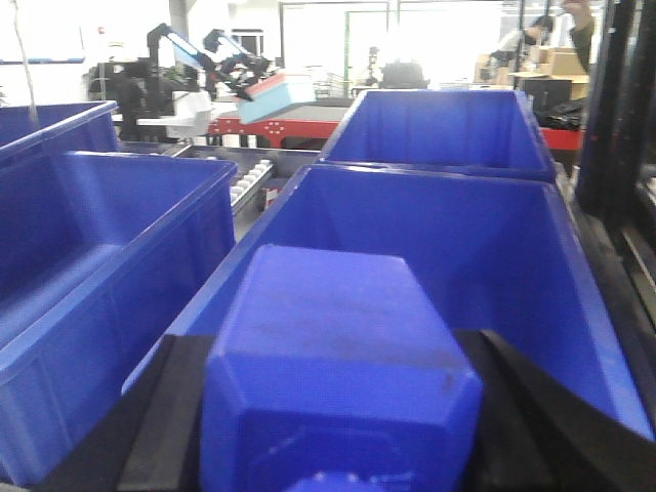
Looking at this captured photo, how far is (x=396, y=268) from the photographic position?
115 millimetres

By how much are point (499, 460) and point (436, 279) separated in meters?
0.669

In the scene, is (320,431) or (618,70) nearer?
(320,431)

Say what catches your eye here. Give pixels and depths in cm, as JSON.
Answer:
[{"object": "deep blue bin", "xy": [441, 236], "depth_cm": 70.2}, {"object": "black post", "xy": [611, 99], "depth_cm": 84.3}]

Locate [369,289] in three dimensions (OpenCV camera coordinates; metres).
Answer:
(0.008, 0.012, 0.101)

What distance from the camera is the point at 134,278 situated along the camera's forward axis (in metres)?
0.540

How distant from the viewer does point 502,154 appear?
1.111 metres

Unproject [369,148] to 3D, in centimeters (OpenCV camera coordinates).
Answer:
(9.4, -18.6, 115.9)

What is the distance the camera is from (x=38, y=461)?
0.429 metres

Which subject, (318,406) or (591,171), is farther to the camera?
(591,171)

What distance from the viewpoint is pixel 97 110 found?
1.019m

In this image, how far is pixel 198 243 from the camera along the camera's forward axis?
2.214 ft

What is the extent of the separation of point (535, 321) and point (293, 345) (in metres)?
0.577

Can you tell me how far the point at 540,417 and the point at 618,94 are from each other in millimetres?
890

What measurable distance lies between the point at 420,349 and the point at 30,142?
0.907 m

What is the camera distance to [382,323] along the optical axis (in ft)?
0.285

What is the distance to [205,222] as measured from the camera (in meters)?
0.689

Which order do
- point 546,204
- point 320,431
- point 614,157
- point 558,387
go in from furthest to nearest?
point 614,157, point 546,204, point 558,387, point 320,431
